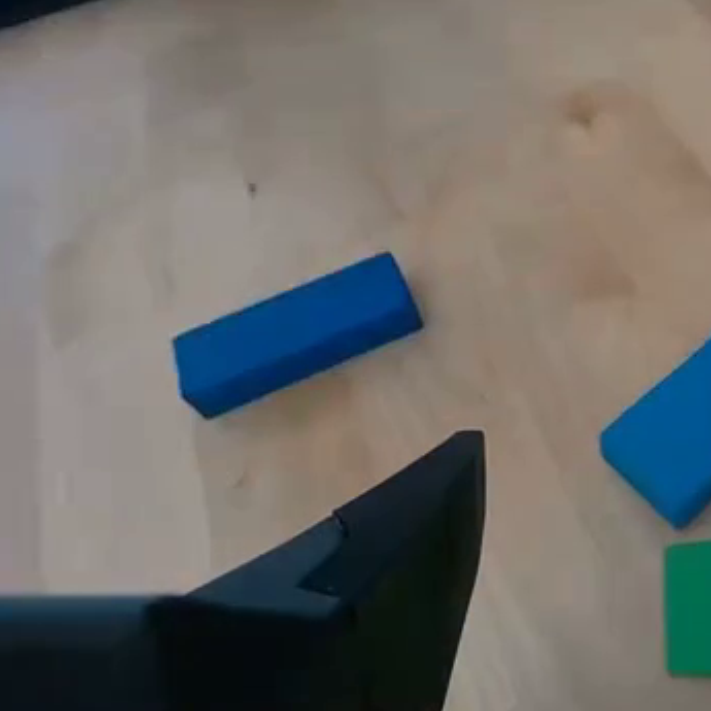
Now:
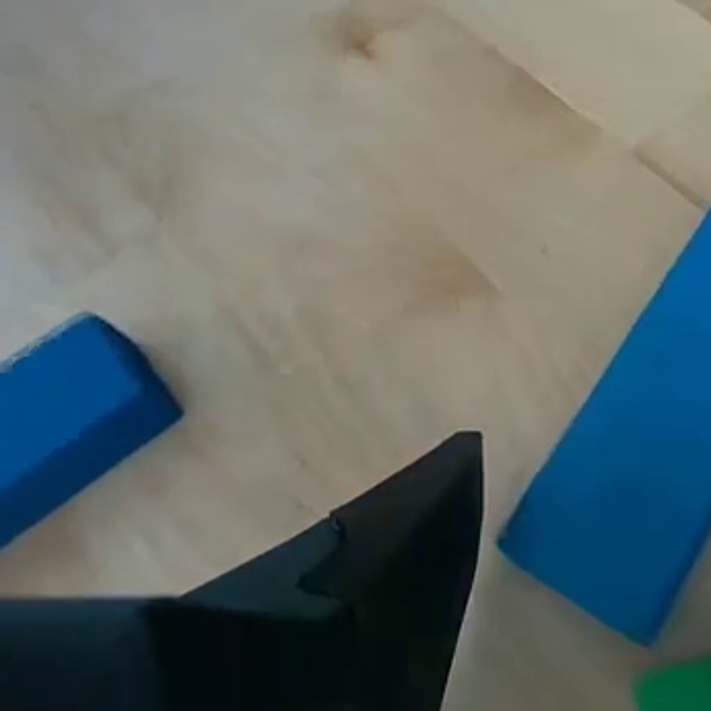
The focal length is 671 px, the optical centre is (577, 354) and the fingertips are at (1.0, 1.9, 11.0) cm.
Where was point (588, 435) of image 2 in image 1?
[672, 390]
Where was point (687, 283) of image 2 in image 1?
out of view
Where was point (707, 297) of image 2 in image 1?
out of view
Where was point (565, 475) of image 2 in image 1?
[650, 411]
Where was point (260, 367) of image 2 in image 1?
[476, 309]
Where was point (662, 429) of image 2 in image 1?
out of view
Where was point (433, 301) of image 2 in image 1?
[593, 292]
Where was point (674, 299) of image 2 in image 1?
out of view
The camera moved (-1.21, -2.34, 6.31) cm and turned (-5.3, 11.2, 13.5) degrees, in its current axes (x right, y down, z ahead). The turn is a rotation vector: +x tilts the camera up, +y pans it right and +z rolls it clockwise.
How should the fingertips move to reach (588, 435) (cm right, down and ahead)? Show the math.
Match in image 1: (672, 390)
Lens distortion: small
Corrected for the turn = (672, 390) rotated by (5.3, -11.2, -13.5) degrees = (540, 321)
Disparity in y = 321 - 435 = -114 px
Pixels from centre = 321 - 354 = -33 px
Depth = (focal length × move down - pixels from centre × move ahead) / disparity = (671 × (-2.34) - (-33) × 6.31) / (-114) = (-1570.14 - (-208.23)) / (-114) = -1361.91 / (-114) = 11.9 cm
Right of the camera = (x - centre x) × depth / focal length = (588 - 577) × 11.9 / 671 = 0.2 cm
Down from the camera = (y - centre y) × depth / focal length = (435 - 354) × 11.9 / 671 = 1.4 cm
From the fingertips = (right, down, depth) - fingertips = (0.2, 1.4, 11.9) - (1.0, 1.9, 11.0) = (-0.8, -0.5, 0.9) cm
Between the fingers? maybe
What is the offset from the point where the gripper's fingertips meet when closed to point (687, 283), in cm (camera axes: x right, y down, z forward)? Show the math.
Match in image 1: out of view, so can't triangulate
Depth by eye ≈ 12.7 cm
Right of the camera = (x - centre x) × depth / focal length = (687 - 577) × 12.7 / 671 = 2.1 cm
Down from the camera = (y - centre y) × depth / focal length = (283 - 354) × 12.7 / 671 = -1.3 cm
From the fingertips = (right, down, depth) - fingertips = (2.1, -1.3, 12.7) - (1.0, 1.9, 11.0) = (1.1, -3.2, 1.7) cm
Between the fingers? no
